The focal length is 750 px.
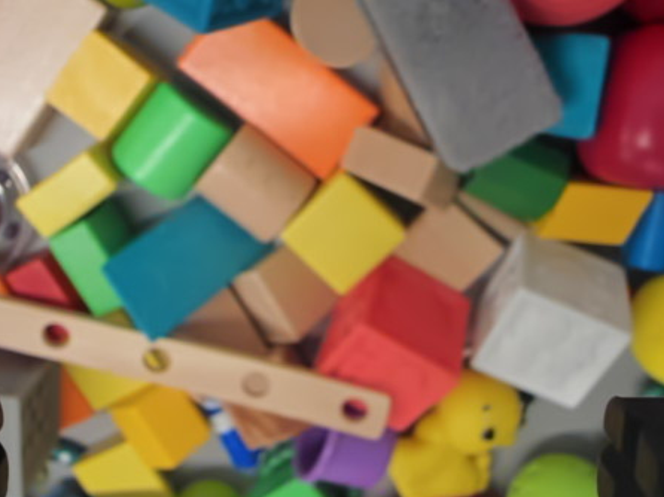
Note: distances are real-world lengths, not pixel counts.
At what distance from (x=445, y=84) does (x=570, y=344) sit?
0.455ft

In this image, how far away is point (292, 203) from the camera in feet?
1.184

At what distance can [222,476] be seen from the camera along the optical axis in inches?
17.53

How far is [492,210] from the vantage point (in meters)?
0.380

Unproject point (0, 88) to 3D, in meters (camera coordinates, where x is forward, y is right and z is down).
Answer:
(0.359, -0.158, -0.076)

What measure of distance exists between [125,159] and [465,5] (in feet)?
0.558

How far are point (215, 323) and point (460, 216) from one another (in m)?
0.137

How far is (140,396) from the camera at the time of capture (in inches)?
15.70

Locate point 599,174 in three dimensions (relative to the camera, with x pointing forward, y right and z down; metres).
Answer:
(0.344, 0.122, -0.034)

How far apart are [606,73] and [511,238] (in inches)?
3.85

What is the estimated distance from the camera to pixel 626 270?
15.87 inches

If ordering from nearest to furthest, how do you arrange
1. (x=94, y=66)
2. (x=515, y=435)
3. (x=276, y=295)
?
(x=94, y=66), (x=276, y=295), (x=515, y=435)

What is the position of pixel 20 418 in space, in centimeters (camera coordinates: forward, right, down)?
(35.4, -14.3, 7.8)

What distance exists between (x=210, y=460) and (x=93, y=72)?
0.228 m

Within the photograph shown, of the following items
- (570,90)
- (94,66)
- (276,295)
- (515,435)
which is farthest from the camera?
(515,435)

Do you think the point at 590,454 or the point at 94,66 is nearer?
the point at 94,66

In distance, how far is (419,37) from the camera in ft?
0.959

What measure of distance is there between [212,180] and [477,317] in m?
0.155

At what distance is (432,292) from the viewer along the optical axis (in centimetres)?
38.0

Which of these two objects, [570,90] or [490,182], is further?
[490,182]

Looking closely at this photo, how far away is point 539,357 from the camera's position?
0.359m

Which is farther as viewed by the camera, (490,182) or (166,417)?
(166,417)

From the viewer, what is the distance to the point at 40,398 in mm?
381
